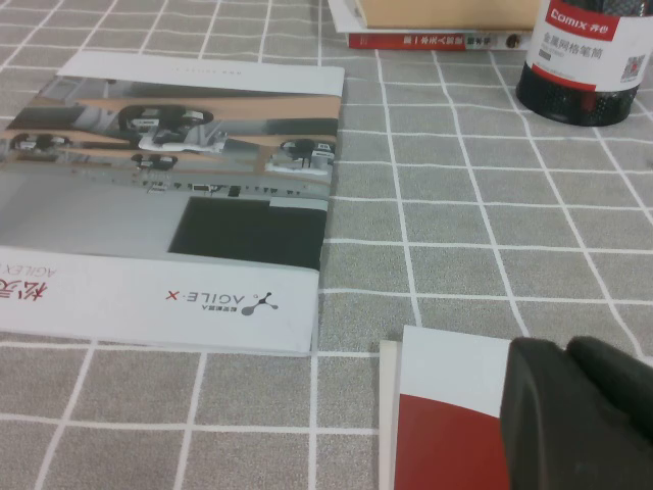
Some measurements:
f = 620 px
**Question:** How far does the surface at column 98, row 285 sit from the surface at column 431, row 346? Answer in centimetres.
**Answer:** Looks like 16.3cm.

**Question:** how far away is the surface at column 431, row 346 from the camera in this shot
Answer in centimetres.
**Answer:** 27.8cm.

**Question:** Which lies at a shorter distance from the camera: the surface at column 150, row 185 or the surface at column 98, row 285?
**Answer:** It looks like the surface at column 98, row 285 is nearer.

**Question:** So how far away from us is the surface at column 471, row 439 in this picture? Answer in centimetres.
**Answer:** The surface at column 471, row 439 sits about 24.3cm away.

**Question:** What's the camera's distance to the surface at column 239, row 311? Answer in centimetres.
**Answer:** The depth is 29.5cm.

